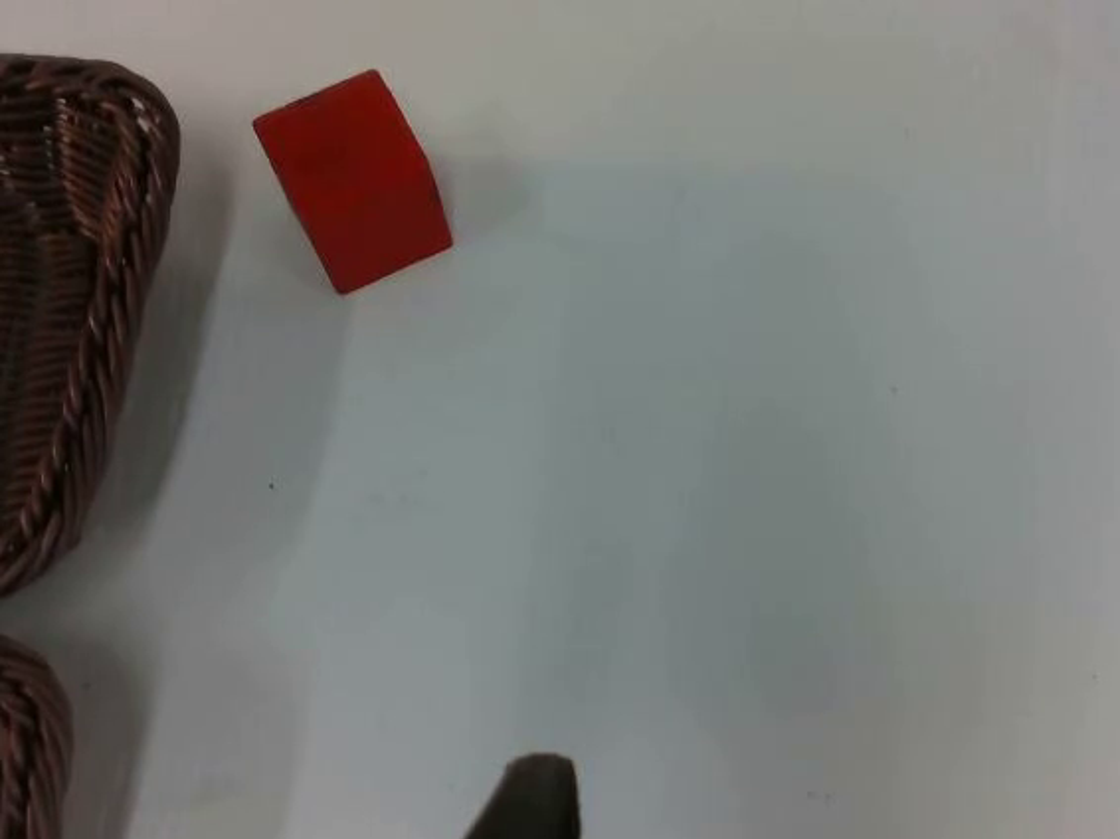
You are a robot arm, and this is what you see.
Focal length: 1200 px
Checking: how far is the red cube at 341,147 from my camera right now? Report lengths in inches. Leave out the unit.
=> 16.7
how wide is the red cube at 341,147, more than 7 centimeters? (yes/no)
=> No.
